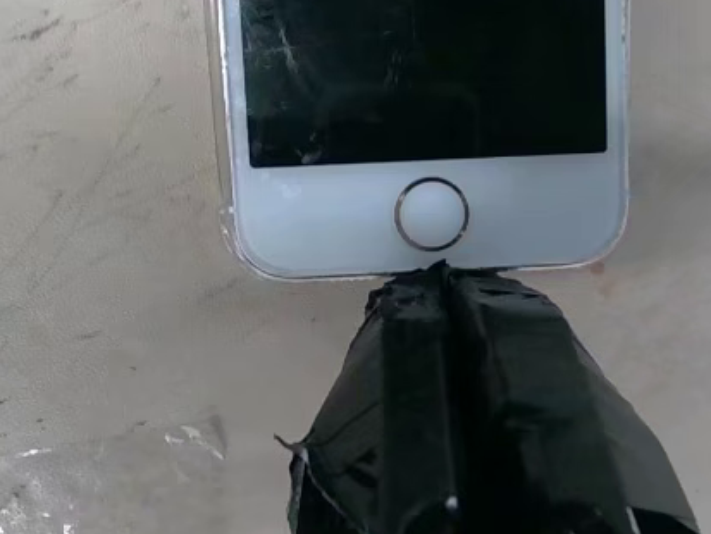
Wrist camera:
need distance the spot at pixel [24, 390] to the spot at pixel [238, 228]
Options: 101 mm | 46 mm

46 mm

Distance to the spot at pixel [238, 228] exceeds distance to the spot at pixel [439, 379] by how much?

30 mm

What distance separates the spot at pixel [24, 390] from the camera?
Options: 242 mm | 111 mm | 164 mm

111 mm

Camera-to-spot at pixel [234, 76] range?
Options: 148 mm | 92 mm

92 mm

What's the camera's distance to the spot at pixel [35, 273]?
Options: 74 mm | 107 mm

107 mm

